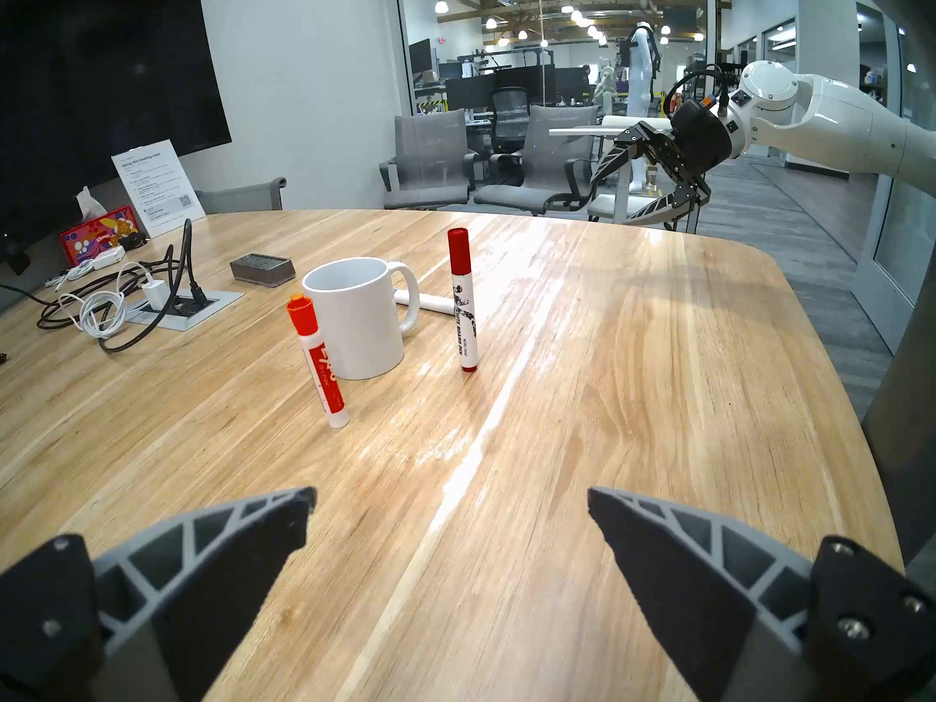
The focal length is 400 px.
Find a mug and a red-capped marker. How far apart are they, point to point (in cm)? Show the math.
Mug: at (350, 292), depth ≈ 34.8 cm
Red-capped marker: at (458, 235), depth ≈ 31.9 cm
Offset in the image plane ≈ 10.1 cm
Depth offset = 34.8 - 31.9 = 2.9 cm
Total distance = √(offset in the image plane² + depth offset²) = √(10.1² + 2.9²) = 10.5 cm
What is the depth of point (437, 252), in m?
0.686
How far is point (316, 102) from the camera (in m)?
1.834
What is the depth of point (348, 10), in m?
1.859
